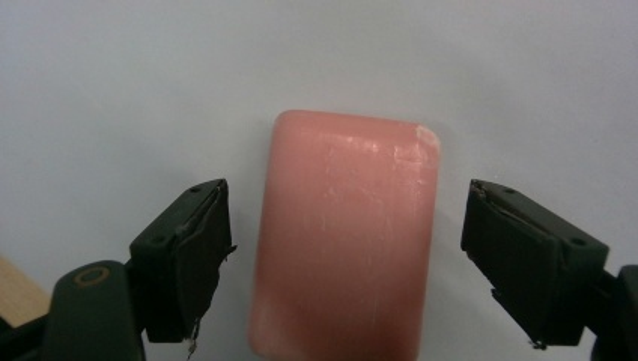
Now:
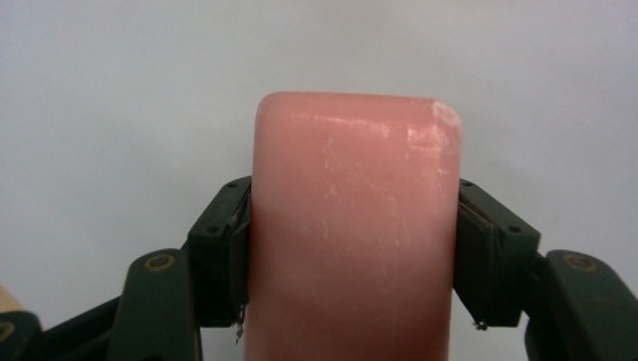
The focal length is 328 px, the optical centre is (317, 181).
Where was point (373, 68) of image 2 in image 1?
[478, 0]
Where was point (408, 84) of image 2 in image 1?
[520, 21]
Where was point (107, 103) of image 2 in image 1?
[145, 39]
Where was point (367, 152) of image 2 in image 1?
moved
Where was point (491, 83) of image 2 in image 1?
[619, 19]
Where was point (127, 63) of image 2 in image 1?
out of view
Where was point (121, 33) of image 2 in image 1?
out of view
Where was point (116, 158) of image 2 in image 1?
[159, 109]
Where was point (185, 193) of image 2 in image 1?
[250, 152]
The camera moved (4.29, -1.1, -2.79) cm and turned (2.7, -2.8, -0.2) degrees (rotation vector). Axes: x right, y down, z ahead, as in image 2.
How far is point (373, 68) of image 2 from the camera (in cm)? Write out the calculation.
Match in image 1: (478, 0)
Lens distortion: small
Corrected for the turn = (478, 0) rotated by (-2.7, 2.8, 0.2) degrees = (495, 16)
Shift in x = 495 − 373 = 122 px
Pixels from centre = 495 − 317 = 178 px
Depth = (focal length × move right − pixels from centre × move ahead) ÷ shift = (328 × 4.29 − 178 × (-2.79)) ÷ 122 = (1407.12 − (-496.62)) ÷ 122 = 1903.74 ÷ 122 = 15.6 cm
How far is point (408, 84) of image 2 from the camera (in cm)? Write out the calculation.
Match in image 1: (520, 21)
Lens distortion: small
Corrected for the turn = (520, 21) rotated by (-2.7, 2.8, 0.2) degrees = (539, 36)
Shift in x = 539 − 408 = 131 px
Pixels from centre = 539 − 317 = 222 px
Depth = (focal length × move right − pixels from centre × move ahead) ÷ shift = (328 × 4.29 − 222 × (-2.79)) ÷ 131 = (1407.12 − (-619.38)) ÷ 131 = 2026.5 ÷ 131 = 15.5 cm
